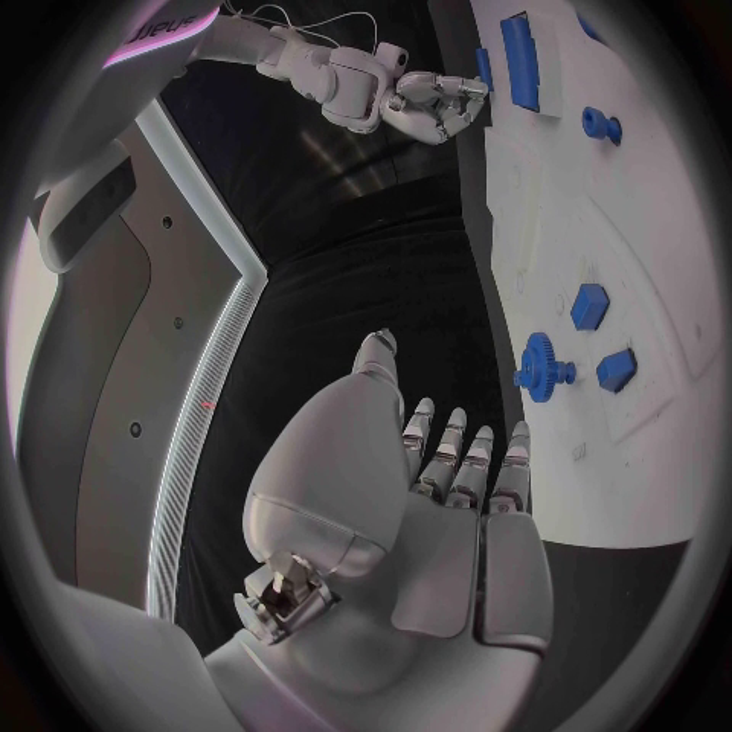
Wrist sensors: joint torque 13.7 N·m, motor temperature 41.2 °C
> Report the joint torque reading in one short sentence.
The joint torque is 13.7 N·m.
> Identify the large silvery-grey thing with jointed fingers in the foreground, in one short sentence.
It is a robotic hand.
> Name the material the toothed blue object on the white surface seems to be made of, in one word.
Plastic
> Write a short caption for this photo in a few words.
Robot hands beside a white table
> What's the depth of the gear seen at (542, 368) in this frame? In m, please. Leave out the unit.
0.159
